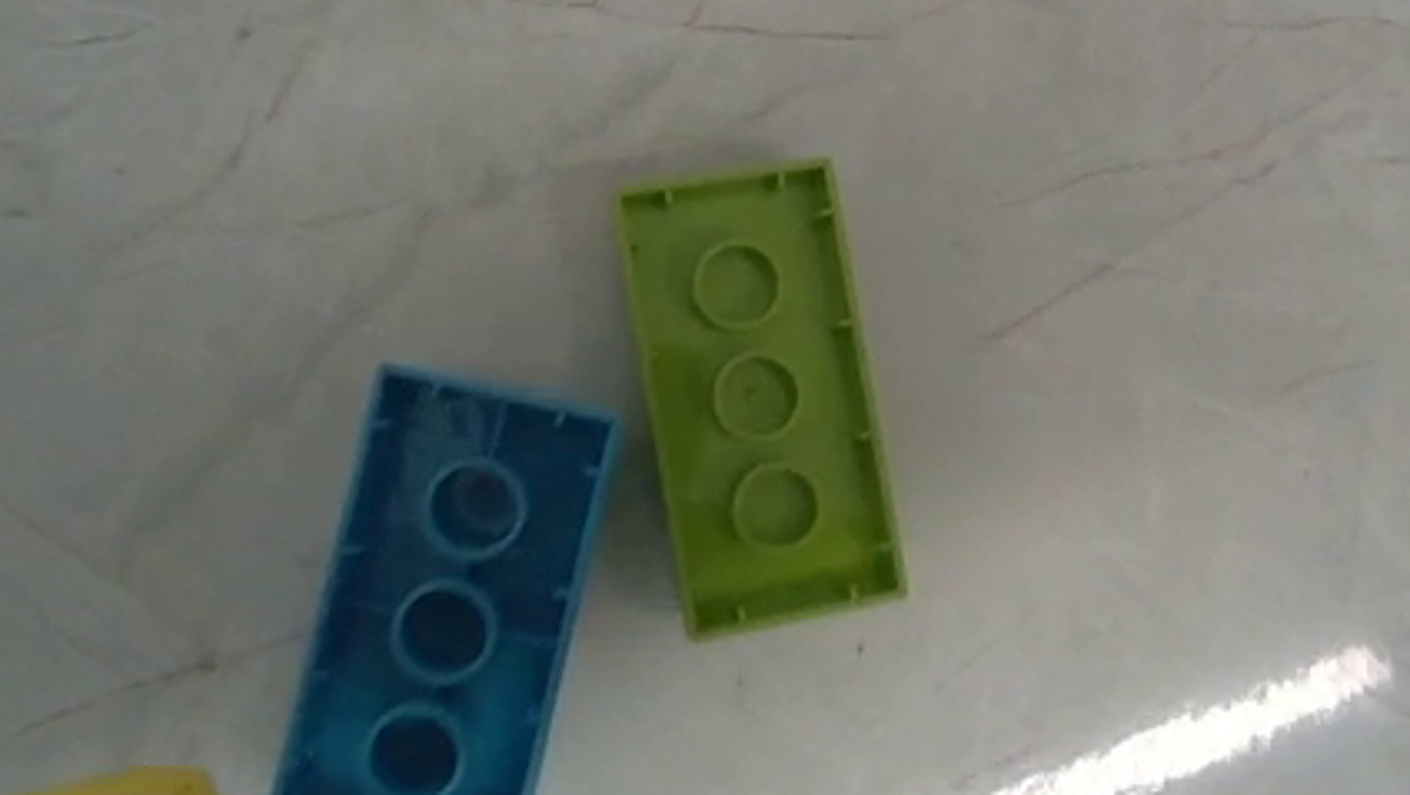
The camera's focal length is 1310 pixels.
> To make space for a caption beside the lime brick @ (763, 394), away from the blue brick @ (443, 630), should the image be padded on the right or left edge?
Right.
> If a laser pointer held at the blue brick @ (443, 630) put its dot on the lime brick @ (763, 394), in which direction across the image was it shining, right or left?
Right.
